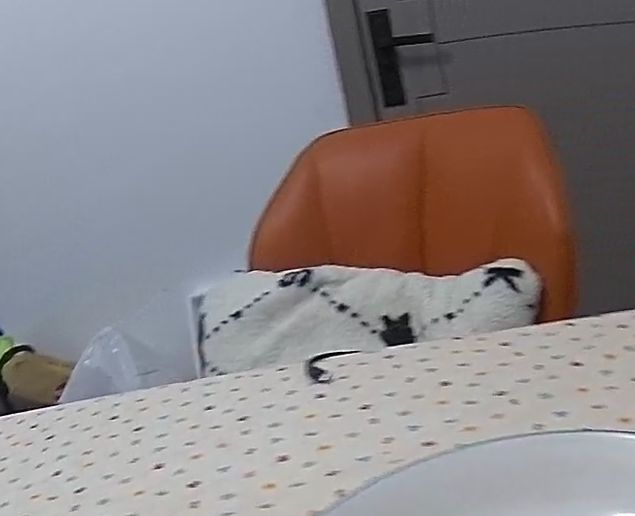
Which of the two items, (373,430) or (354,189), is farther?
(354,189)

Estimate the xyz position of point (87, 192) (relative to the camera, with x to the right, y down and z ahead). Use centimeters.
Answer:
(-60.5, -18.8, 185.4)

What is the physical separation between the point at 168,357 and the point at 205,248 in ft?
0.989

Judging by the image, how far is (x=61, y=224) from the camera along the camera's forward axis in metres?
1.882

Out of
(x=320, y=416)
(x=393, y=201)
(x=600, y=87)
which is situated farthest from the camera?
(x=600, y=87)

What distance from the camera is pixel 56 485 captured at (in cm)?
45.6

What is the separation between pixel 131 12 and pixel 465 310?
130.6cm

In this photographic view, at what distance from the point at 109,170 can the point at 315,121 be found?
54.4 centimetres

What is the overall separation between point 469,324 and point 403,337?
3.68 inches

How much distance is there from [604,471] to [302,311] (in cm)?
66.2

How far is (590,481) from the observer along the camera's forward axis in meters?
0.277

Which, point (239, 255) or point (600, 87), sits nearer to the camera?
point (600, 87)

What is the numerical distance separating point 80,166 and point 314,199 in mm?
1017

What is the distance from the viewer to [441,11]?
1628 mm

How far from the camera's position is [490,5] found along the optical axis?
5.277ft

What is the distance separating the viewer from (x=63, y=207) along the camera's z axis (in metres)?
1.872

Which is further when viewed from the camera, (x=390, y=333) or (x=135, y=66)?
(x=135, y=66)

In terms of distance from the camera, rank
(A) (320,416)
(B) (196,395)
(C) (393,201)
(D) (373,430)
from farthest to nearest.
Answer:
(C) (393,201) > (B) (196,395) > (A) (320,416) > (D) (373,430)

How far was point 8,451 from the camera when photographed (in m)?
0.543

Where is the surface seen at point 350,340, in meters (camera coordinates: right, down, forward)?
(0.041, 0.101, 0.892)

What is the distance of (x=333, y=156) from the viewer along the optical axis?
1065 millimetres

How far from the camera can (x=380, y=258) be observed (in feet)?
3.350

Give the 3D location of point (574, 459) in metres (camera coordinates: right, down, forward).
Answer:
(0.109, 0.083, 0.286)
